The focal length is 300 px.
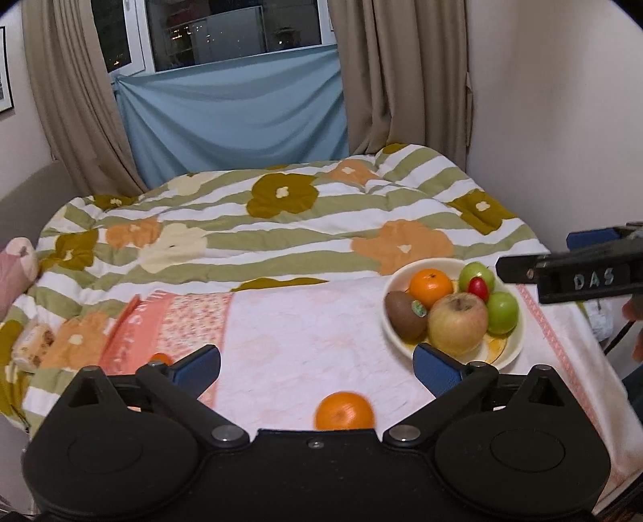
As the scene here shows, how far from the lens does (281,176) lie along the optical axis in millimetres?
1057

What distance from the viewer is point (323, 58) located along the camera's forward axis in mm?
1165

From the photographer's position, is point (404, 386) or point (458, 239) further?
point (458, 239)

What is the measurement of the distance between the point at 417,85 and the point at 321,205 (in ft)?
2.528

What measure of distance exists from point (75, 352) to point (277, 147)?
1.299 metres

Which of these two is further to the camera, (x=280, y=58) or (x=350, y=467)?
(x=280, y=58)

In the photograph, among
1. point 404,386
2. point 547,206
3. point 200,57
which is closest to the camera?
point 404,386

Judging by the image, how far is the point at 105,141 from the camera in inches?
42.68

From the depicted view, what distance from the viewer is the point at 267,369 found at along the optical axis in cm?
34.7

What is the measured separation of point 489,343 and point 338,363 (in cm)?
19.6

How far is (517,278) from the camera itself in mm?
159

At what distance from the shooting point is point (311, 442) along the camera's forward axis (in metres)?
0.061

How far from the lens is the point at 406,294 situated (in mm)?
352

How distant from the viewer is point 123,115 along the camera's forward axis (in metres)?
1.159

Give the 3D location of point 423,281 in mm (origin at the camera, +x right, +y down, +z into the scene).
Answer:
(136, 3, 364)

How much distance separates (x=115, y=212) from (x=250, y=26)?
109.4 cm

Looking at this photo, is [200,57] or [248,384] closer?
[248,384]

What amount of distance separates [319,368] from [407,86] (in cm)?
124.1

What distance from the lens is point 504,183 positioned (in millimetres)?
1093

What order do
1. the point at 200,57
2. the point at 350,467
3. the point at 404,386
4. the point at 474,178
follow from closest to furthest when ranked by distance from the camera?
the point at 350,467 < the point at 404,386 < the point at 200,57 < the point at 474,178

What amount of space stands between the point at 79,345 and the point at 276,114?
4.323 ft

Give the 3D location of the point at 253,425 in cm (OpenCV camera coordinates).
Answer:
(-6.8, 15.8, 29.3)

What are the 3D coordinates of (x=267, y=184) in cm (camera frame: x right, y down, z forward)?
(-17.8, -34.5, 104.8)
